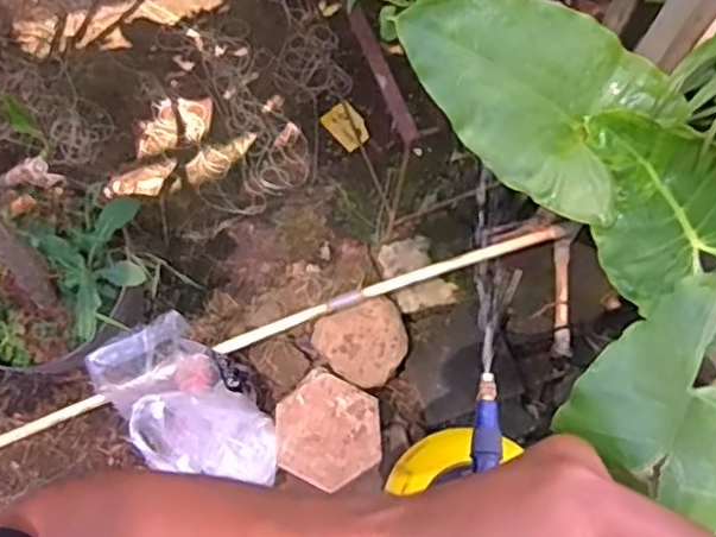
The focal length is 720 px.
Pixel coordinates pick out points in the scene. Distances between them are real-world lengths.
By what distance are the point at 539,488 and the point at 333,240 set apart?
55.43 inches

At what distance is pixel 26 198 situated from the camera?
55.38 inches

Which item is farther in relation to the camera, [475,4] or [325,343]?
[325,343]

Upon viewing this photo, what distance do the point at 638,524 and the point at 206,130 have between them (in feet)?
5.391

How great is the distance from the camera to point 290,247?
1.630m

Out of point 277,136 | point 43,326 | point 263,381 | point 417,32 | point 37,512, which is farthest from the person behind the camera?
point 277,136

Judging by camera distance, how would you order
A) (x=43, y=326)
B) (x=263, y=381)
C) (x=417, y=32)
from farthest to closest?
(x=263, y=381) → (x=43, y=326) → (x=417, y=32)

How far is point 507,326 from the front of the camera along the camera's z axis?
5.062 feet

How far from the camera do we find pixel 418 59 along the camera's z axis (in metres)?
0.895

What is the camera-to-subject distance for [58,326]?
1.381m

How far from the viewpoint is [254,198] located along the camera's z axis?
167.6 cm

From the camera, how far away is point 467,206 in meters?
1.577

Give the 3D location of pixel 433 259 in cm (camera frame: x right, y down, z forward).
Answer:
(16.2, -1.9, 155.5)

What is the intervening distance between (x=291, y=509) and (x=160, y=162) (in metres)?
1.531

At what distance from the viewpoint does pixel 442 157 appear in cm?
165.4

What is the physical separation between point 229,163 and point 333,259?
0.351 meters

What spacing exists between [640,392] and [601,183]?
0.959 feet

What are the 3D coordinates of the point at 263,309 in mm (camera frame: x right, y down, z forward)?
(-209, 90, 1581)

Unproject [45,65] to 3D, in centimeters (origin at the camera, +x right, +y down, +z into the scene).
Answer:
(-79.2, -51.3, 180.8)

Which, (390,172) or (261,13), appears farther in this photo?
(261,13)

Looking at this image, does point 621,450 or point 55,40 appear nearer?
point 621,450

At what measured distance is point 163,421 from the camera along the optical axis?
1231 mm

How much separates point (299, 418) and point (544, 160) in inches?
28.40
